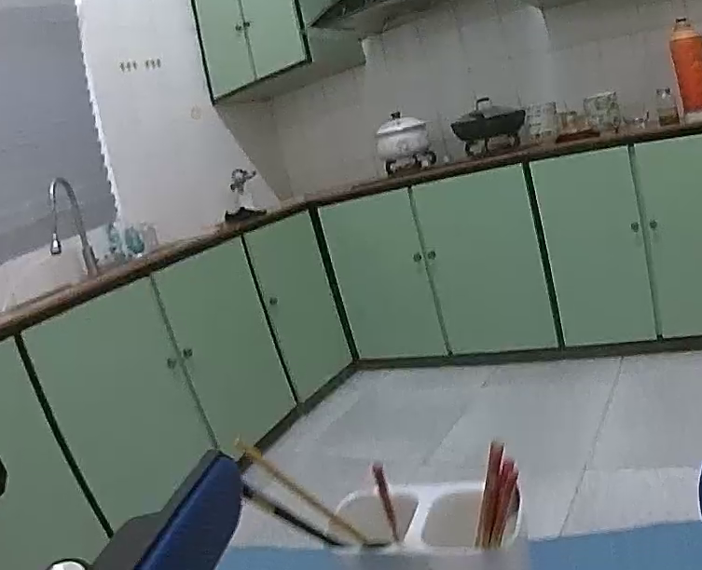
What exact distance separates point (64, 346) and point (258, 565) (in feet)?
3.65

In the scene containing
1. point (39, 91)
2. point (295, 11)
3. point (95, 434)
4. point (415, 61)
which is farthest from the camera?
point (415, 61)

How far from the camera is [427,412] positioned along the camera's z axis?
6.381 ft

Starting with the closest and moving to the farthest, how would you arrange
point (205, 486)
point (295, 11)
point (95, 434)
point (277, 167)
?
1. point (205, 486)
2. point (95, 434)
3. point (295, 11)
4. point (277, 167)

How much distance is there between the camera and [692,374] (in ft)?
5.13

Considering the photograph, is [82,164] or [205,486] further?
[82,164]

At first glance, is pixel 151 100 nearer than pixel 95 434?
No

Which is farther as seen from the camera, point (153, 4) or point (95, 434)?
point (153, 4)

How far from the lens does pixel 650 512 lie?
1.08 meters

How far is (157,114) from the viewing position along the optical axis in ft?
7.84

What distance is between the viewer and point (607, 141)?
5.422 feet

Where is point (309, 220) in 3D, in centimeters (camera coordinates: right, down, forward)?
(-17.4, -26.8, 238.2)

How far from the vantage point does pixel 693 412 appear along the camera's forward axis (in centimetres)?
137.0

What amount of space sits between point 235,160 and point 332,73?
2.086ft

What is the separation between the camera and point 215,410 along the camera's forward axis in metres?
1.84

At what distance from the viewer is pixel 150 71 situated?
2367 millimetres

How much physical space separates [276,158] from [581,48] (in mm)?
1651

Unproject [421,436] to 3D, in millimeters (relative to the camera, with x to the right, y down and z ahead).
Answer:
(220, 490, 1799)

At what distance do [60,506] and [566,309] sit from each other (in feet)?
5.78

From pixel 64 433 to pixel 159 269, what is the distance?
58.7cm

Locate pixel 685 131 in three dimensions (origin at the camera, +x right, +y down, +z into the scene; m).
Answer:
(1.011, -0.486, 1.500)

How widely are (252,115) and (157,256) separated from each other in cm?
138.0

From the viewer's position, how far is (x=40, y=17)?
189.4 centimetres
